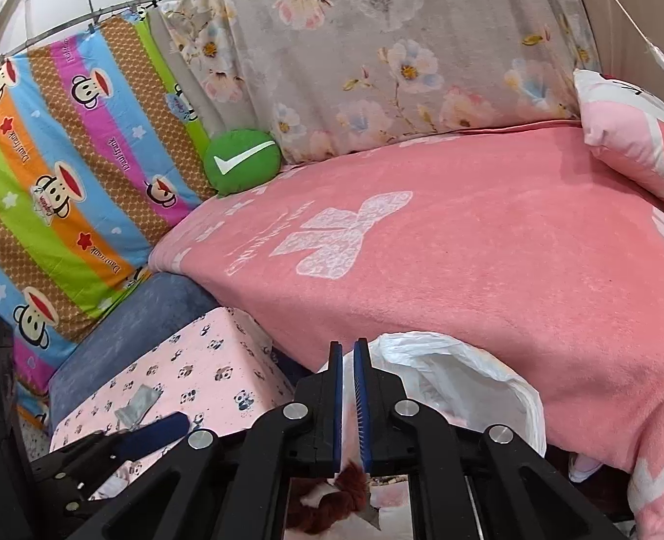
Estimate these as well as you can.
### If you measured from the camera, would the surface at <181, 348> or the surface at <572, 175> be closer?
The surface at <572, 175>.

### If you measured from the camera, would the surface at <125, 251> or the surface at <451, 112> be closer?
The surface at <451, 112>.

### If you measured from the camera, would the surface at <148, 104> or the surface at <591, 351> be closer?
The surface at <591, 351>.

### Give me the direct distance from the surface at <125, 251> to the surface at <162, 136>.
49.5 centimetres.

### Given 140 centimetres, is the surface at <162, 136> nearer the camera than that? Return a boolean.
True

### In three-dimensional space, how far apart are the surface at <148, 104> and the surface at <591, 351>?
147.0 centimetres.

